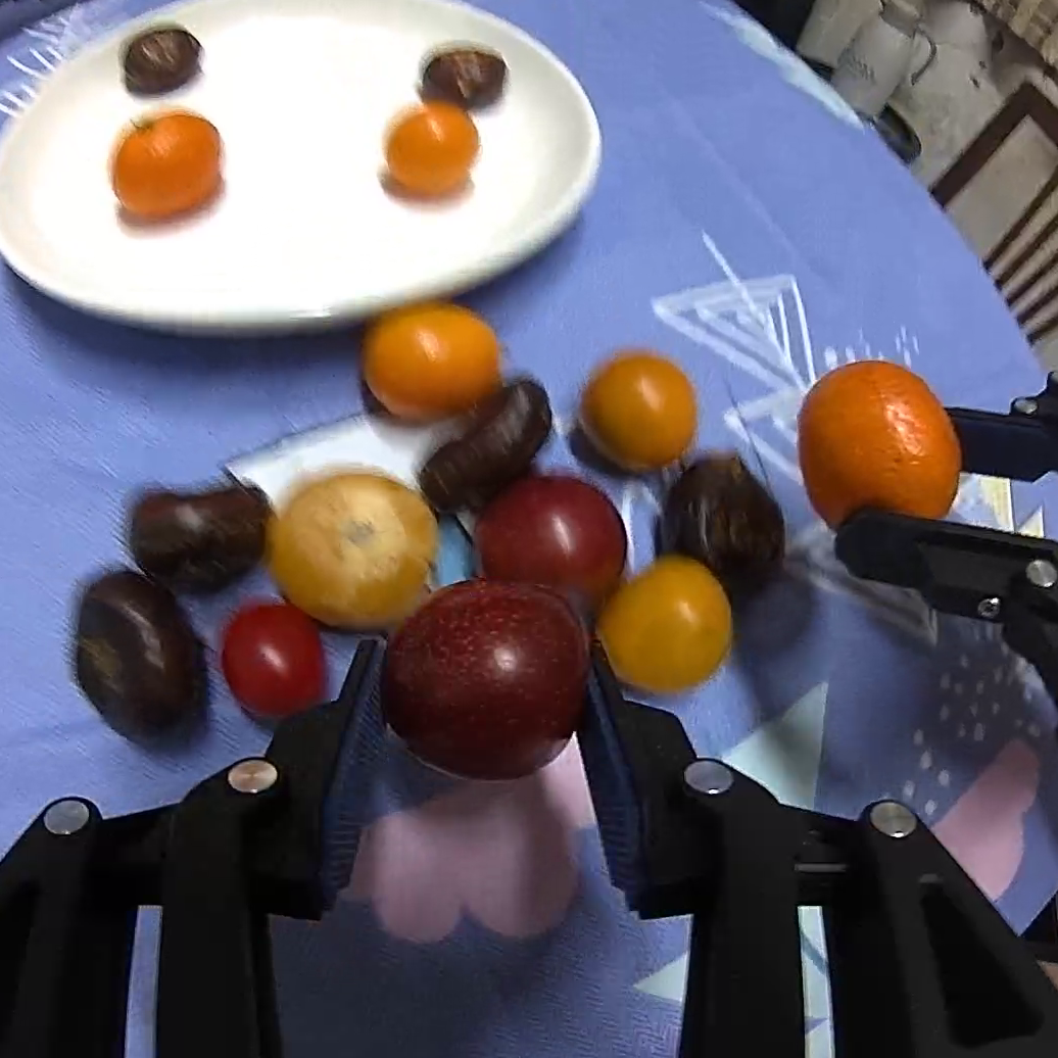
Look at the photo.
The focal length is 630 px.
Toward which side of the frame must the red fruit near (488, 664) be moved to get to the dark brown fruit near (137, 651)? Say left or right.
left
To reach the orange near (874, 434), does the red fruit near (488, 664) need to go left or right, judging by the image?
right
To put the red fruit near (488, 664) where the white plate near (307, 64) is, should it go right or left in the photo?
left
Take the red fruit near (488, 664) as the reference point: in the frame, is the orange near (874, 434) up or down from it?
up
